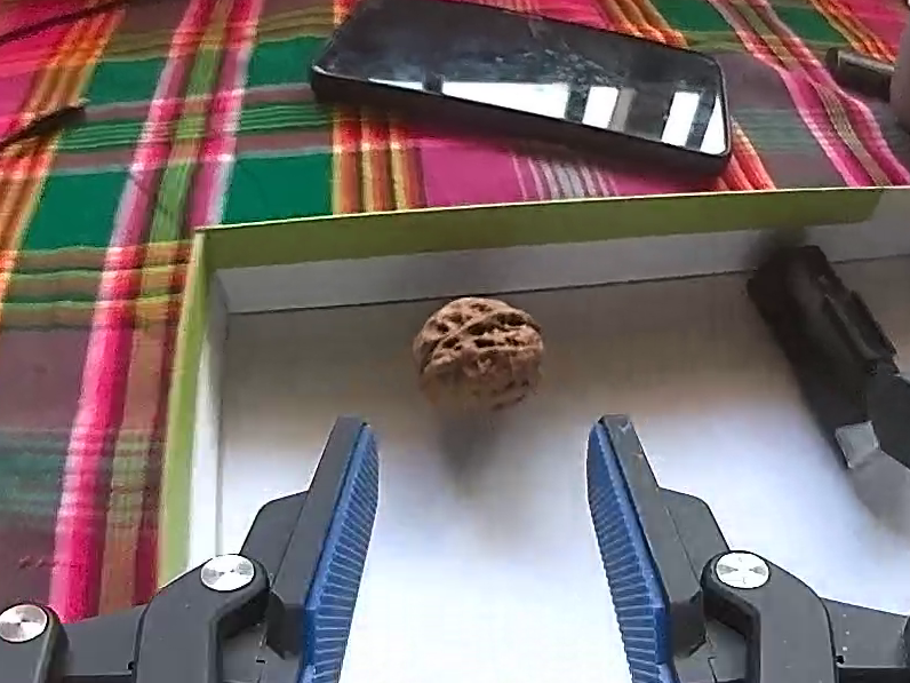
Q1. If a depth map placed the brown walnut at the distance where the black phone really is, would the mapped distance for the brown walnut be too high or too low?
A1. too high

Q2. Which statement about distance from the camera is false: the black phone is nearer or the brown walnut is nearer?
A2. the black phone is nearer

